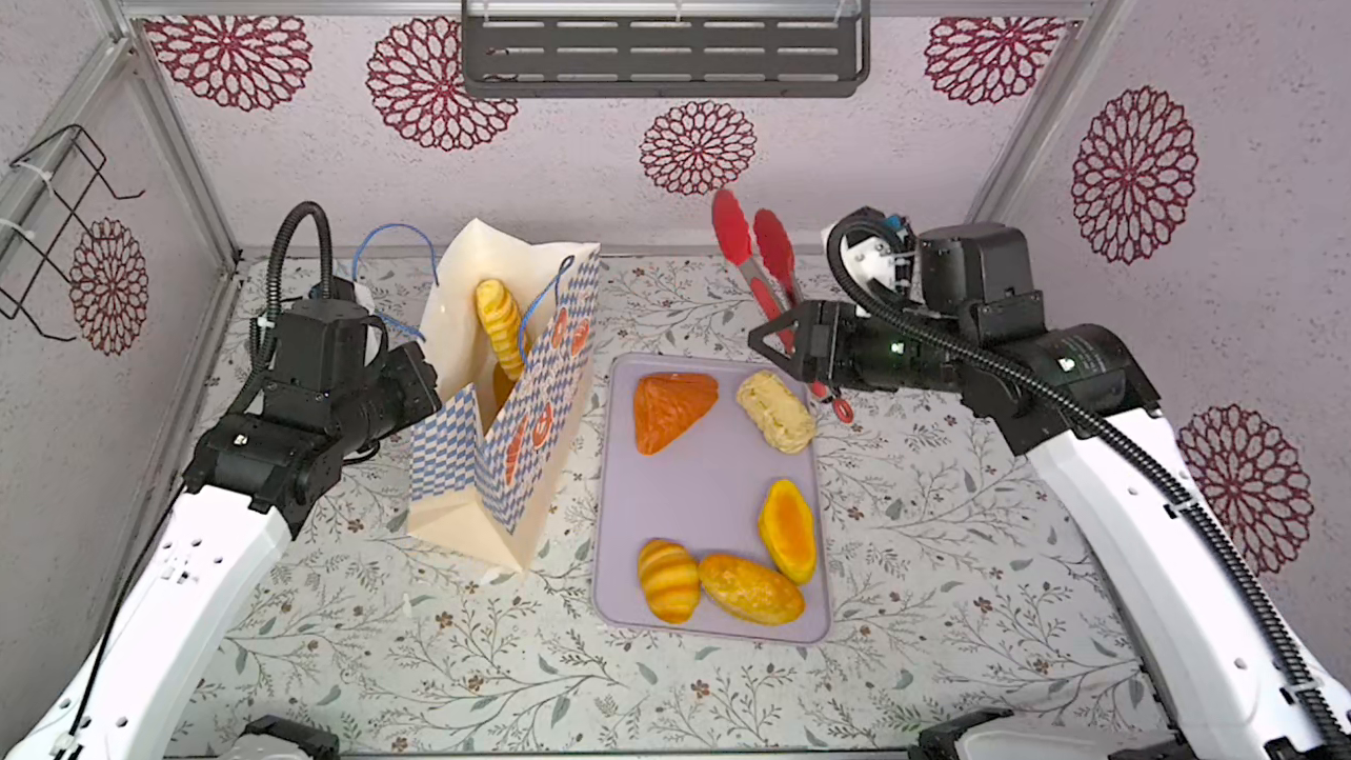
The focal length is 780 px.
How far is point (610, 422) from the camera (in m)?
1.029
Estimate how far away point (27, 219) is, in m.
0.773
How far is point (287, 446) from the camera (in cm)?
51.8
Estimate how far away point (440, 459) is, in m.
0.792
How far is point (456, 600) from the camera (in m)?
0.889
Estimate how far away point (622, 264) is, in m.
1.233
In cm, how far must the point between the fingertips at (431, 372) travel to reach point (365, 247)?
13.7
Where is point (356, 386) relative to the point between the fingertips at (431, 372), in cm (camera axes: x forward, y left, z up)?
-18.5, 2.6, 0.0
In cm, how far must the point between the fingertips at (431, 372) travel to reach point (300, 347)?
23.2
